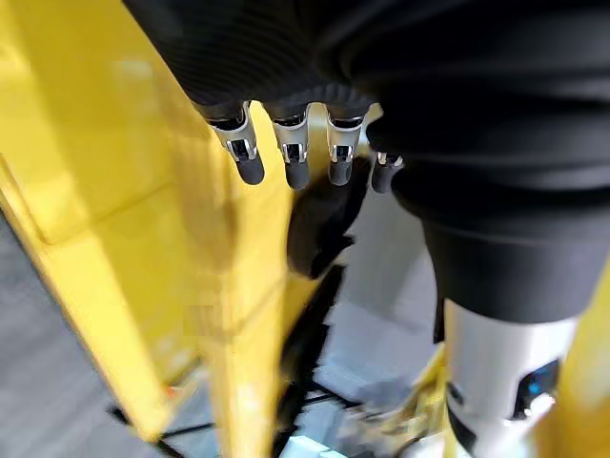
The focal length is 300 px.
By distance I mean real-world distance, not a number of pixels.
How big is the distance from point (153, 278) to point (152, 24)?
26.70 inches

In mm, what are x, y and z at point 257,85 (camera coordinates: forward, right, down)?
(81, -14, -43)

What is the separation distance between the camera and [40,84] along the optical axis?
1.250 feet

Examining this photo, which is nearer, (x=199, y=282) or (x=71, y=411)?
(x=199, y=282)

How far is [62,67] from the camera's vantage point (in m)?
0.399

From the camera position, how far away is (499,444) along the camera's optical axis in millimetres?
81

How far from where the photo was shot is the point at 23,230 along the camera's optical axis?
41.2 centimetres

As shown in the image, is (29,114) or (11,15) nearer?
(11,15)

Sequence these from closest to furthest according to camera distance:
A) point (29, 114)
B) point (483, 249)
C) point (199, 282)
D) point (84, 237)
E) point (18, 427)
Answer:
point (483, 249) → point (199, 282) → point (29, 114) → point (84, 237) → point (18, 427)

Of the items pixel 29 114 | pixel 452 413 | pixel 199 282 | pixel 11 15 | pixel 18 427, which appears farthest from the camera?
pixel 18 427

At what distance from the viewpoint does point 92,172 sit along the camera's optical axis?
477 millimetres

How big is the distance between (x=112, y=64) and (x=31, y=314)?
50.6cm

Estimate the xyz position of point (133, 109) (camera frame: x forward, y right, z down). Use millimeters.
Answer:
(512, -304, -234)

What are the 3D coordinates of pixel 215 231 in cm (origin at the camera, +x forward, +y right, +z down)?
(23.2, -7.4, -1.1)

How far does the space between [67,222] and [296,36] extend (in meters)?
0.544

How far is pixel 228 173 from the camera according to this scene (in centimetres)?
20.9

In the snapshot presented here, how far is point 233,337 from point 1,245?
520 millimetres

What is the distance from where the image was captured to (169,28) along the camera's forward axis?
0.220 ft

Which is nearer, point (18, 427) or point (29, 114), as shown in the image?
point (29, 114)

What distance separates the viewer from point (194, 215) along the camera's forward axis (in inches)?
8.93

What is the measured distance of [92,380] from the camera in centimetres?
77.1

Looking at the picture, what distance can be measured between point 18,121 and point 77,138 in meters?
0.075

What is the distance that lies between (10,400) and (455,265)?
2.924 ft
